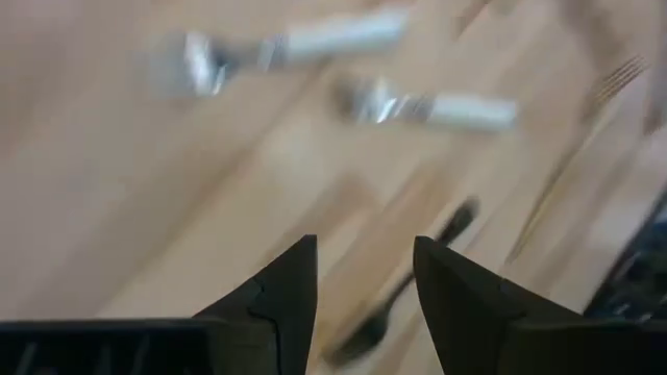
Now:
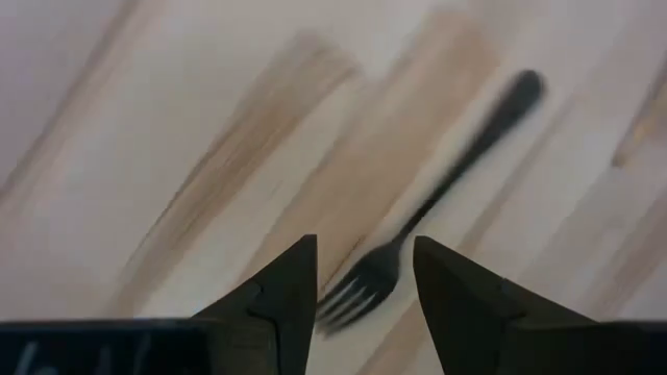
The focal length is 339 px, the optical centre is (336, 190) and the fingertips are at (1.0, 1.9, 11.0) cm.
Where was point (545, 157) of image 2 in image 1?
[475, 251]
